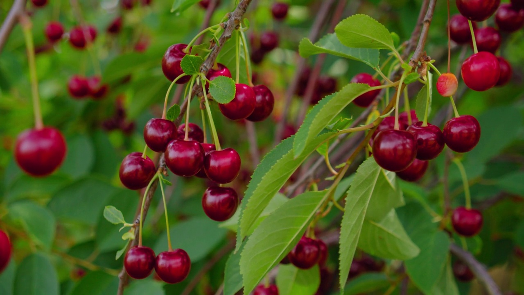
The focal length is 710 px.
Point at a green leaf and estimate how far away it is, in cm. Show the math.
Position in the image: (280, 236)
Edge pixels: (244, 293), (321, 191)
Size in the image = √((321 − 244)² + (293 − 191)²) = 128 px
Real size ≈ 5.7 cm
Distance = focal length × real size ÷ size in the image = 710 × 5.7 ÷ 128 = 31.6 cm
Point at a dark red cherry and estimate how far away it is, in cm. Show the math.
Position in the image: (39, 150)
Edge pixels: (15, 160), (65, 140)
Size in the image = √((65 − 15)² + (160 − 140)²) = 54 px
Real size ≈ 2.0 cm
Distance = focal length × real size ÷ size in the image = 710 × 2.0 ÷ 54 = 26.3 cm
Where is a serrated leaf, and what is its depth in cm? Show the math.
Position in the image: (363, 33)
Edge pixels: (335, 26), (392, 40)
Size in the image = √((392 − 335)² + (40 − 26)²) = 59 px
Real size ≈ 2.6 cm
Distance = focal length × real size ÷ size in the image = 710 × 2.6 ÷ 59 = 31.3 cm
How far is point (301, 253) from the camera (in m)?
0.357
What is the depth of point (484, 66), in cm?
32.0
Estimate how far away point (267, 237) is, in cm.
31.5
